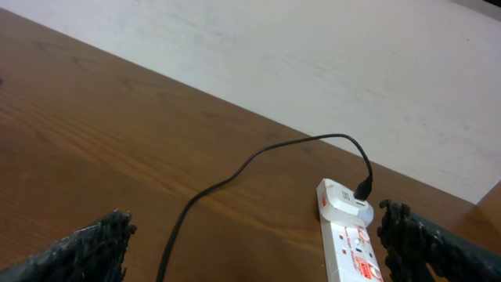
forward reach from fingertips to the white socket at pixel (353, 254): 14.5 cm.
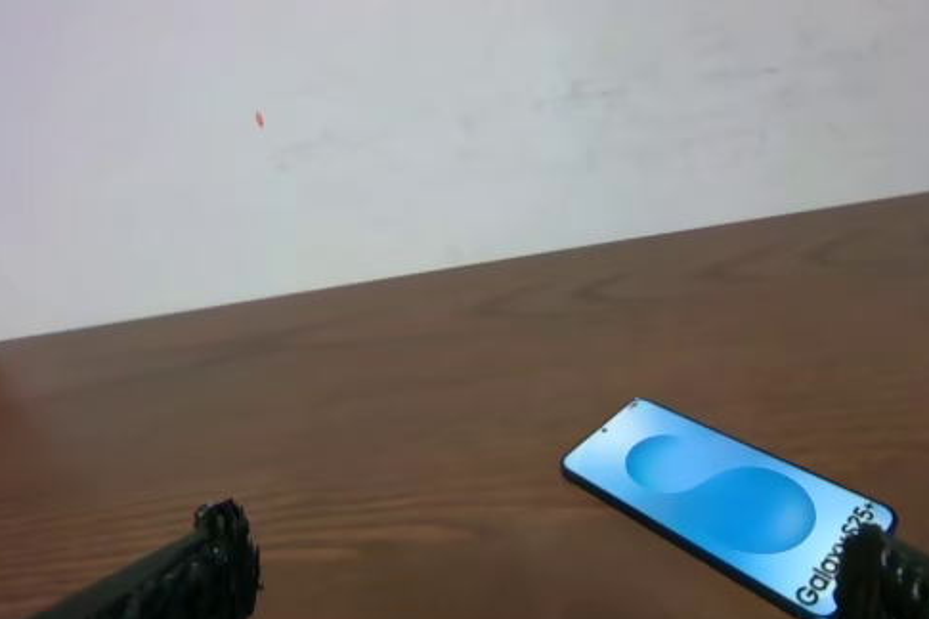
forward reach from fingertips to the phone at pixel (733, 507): 16.6 cm.
